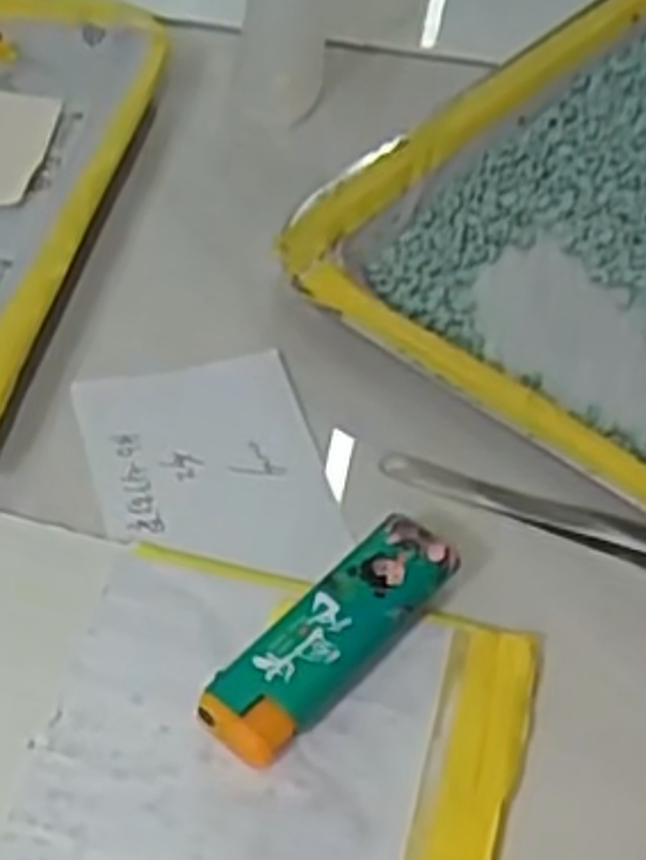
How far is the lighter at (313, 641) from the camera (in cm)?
32.1
